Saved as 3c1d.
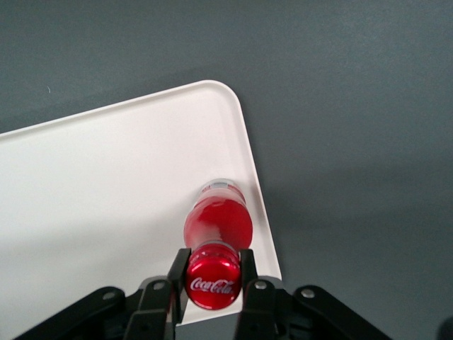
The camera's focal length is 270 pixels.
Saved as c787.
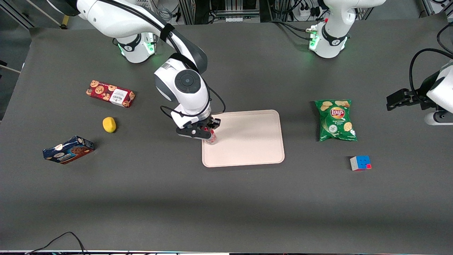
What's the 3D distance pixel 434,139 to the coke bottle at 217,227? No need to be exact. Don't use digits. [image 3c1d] twenty-eight centimetres
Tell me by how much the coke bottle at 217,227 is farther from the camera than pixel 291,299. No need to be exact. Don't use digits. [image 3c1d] six centimetres
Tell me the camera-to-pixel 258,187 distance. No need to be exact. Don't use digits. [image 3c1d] thirty centimetres
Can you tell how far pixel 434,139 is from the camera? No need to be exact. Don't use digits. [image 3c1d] thirty-one centimetres
